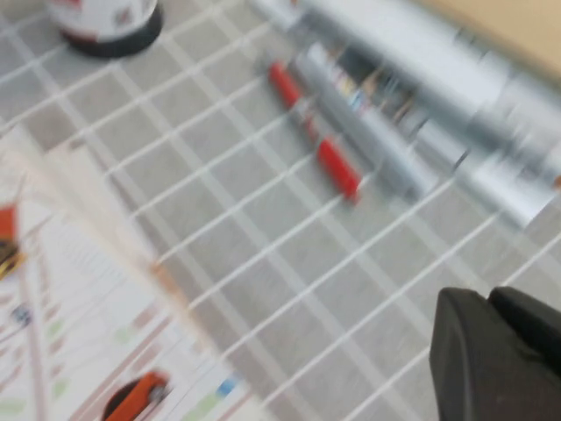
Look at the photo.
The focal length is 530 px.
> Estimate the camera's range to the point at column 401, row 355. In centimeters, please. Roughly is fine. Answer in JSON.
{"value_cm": 34}
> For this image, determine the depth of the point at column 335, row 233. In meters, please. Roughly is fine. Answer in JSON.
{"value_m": 0.37}
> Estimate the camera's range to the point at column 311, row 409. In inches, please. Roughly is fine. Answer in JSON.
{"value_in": 13}
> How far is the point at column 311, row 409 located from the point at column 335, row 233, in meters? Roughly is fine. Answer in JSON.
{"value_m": 0.12}
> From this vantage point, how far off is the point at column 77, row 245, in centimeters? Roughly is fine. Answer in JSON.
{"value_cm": 33}
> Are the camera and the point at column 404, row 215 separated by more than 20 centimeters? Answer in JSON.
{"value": true}
